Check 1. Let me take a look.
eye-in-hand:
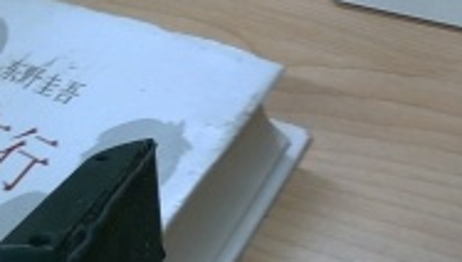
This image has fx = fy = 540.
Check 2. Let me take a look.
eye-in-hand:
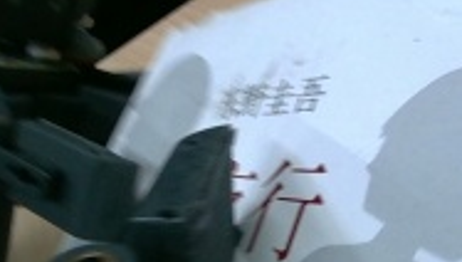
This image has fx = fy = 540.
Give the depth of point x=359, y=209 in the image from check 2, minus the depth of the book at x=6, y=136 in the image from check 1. -0.06 m
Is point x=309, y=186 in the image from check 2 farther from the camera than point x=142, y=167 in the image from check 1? yes
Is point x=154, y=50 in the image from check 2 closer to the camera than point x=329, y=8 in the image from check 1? no
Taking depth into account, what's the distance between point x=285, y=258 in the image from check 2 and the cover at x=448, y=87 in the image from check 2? 0.05 m
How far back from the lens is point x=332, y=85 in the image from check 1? 0.20 m
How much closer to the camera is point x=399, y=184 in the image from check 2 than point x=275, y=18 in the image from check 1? 0.12 m
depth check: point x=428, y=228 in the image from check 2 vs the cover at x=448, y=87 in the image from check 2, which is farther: the cover at x=448, y=87 in the image from check 2
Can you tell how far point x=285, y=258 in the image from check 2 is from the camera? 0.12 m
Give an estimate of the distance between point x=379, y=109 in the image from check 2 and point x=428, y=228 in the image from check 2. 0.05 m
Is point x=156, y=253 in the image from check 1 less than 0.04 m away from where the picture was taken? no
